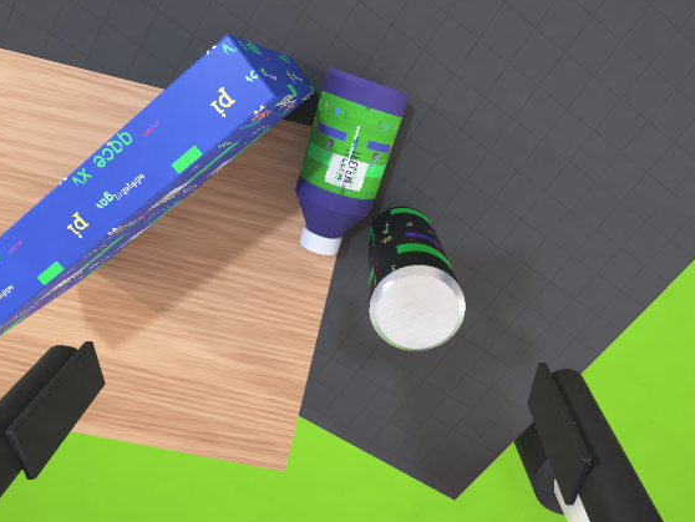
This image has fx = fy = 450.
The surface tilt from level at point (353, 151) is 6 deg.
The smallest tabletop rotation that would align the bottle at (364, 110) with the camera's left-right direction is 73 deg.
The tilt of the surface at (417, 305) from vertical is 90 deg.
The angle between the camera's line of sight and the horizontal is 69 deg.
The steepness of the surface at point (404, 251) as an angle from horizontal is 90 deg.
